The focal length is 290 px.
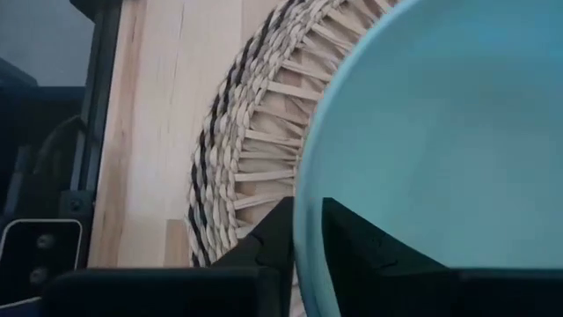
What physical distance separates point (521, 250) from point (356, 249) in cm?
11.4

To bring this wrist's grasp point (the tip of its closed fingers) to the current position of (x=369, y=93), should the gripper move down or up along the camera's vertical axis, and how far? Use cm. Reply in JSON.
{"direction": "up", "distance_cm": 4.6}

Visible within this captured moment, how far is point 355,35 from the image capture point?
0.18 meters

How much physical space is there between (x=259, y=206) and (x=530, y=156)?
13.5 cm

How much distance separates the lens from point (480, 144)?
0.13 metres

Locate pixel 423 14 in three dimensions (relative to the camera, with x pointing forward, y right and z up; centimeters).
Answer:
(10.8, 5.3, 5.5)

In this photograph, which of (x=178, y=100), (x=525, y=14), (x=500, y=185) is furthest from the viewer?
(x=178, y=100)

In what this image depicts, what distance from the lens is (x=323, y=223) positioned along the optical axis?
10.0cm

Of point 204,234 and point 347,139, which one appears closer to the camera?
point 347,139

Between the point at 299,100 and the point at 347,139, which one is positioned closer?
the point at 347,139

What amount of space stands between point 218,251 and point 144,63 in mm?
149

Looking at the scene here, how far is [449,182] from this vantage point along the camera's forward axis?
134 mm

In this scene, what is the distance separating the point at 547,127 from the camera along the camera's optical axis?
12.9cm

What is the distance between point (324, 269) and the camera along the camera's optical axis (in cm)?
9.8

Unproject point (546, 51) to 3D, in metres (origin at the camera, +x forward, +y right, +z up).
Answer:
(0.121, 0.112, 0.046)

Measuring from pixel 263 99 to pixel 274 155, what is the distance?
0.04 metres

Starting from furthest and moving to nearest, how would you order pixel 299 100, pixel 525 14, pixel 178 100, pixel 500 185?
1. pixel 178 100
2. pixel 299 100
3. pixel 500 185
4. pixel 525 14

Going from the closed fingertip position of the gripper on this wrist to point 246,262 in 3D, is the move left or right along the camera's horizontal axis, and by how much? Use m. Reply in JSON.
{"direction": "left", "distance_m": 0.018}

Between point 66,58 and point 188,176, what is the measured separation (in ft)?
0.49

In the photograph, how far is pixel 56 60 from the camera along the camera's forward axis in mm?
225

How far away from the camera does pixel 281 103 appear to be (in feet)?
0.56

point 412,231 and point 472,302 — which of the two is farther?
point 412,231

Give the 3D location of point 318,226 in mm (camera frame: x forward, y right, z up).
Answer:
(102, 12, -24)

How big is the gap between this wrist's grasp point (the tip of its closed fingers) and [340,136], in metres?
0.03

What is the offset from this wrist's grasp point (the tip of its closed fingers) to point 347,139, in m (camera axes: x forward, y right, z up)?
(0.010, 0.016, 0.027)

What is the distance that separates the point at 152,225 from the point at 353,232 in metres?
0.15

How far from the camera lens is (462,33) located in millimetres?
116
